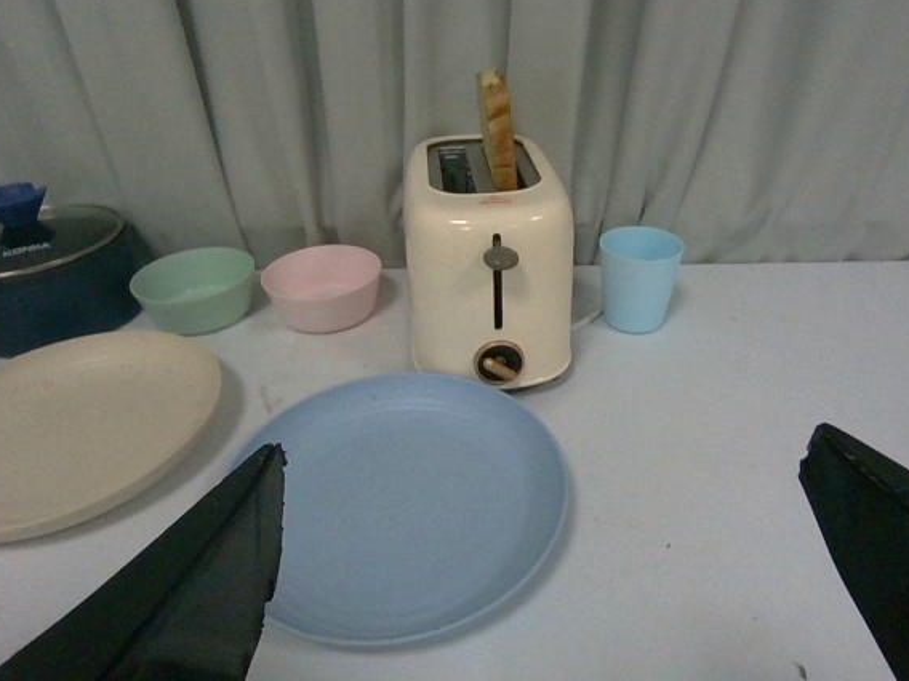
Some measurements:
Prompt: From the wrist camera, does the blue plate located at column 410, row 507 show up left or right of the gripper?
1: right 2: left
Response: 2

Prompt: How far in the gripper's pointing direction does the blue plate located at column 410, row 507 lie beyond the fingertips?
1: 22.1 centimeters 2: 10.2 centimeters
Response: 1

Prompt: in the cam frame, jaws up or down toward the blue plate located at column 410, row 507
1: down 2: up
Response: 1

